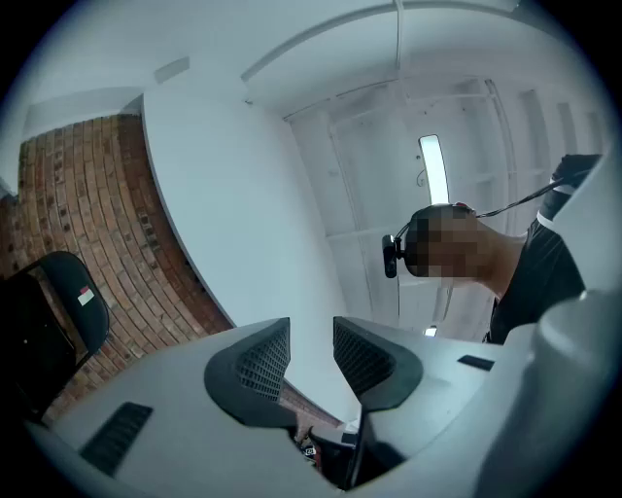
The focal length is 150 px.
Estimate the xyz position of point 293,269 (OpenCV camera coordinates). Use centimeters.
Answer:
(-13.9, 22.0, 134.0)

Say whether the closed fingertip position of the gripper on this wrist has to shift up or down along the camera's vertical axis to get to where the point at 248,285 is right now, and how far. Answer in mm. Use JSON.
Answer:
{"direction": "down", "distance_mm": 201}

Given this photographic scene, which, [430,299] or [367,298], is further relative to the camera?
[367,298]

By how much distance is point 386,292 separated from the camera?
214.0 cm

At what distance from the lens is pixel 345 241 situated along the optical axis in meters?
2.05

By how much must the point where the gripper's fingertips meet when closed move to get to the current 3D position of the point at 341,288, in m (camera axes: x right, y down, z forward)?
(0.542, 0.661, 2.284)

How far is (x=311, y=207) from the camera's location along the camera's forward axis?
1.82 metres

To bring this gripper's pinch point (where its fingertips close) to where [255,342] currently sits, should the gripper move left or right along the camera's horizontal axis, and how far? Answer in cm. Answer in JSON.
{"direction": "left", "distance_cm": 4.0}

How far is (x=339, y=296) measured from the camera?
229.6 cm

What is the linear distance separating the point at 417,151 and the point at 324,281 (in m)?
1.99

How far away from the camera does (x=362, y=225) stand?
1.92 m

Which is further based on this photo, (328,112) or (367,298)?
(367,298)

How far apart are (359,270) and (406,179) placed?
142.2cm

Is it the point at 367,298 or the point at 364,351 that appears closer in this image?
the point at 364,351

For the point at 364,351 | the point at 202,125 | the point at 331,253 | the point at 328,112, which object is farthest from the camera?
the point at 331,253

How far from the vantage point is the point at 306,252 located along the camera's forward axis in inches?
62.23

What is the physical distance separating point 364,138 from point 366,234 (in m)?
1.23

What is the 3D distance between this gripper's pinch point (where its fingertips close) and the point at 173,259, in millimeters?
906

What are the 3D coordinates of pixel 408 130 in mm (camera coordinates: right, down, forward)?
(1174, -1360, 1266)

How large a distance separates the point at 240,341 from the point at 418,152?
2167mm

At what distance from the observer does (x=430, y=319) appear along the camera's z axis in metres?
1.74

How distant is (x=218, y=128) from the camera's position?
75.7cm

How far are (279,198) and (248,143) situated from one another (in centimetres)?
54.1

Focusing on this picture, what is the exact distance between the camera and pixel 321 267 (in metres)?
1.83

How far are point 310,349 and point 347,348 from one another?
64.65 inches

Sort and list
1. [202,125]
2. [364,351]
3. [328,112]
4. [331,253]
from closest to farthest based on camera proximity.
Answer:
[364,351], [202,125], [328,112], [331,253]

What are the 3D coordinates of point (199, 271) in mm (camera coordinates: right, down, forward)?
(-555, 131, 642)
